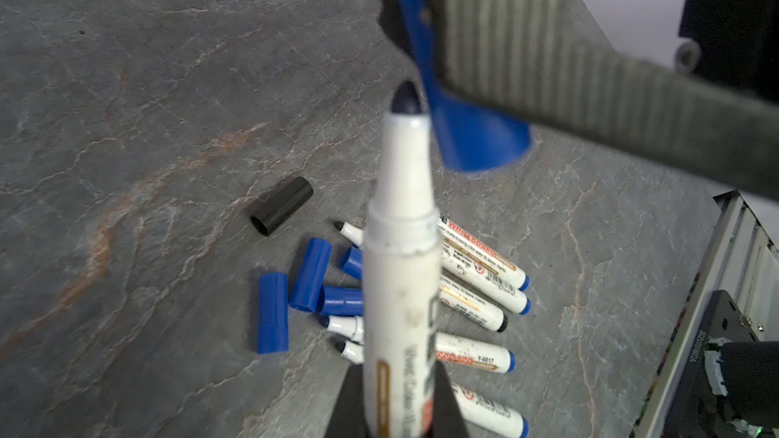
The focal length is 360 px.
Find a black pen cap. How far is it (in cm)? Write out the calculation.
Pixel: (294, 193)
Edge pixels: (255, 227), (307, 182)
Size in pixels = sqrt((307 - 255)**2 + (227 - 182)**2) = 69 px
Actual size ~ 3.5 cm
Depth = focal length * actual size / size in pixels = 360 * 3.5 / 69 = 18.3 cm
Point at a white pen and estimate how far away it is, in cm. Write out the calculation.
Pixel: (400, 235)
Edge pixels: (363, 292), (438, 294)
Size in pixels = sqrt((438 - 363)**2 + (294 - 292)**2) = 75 px
Actual size ~ 1.2 cm
Depth = focal length * actual size / size in pixels = 360 * 1.2 / 75 = 5.8 cm
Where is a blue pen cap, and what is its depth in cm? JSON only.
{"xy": [340, 301], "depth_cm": 18.4}
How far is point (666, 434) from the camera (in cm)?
27.6
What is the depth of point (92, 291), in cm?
14.9
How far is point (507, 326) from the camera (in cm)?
24.2
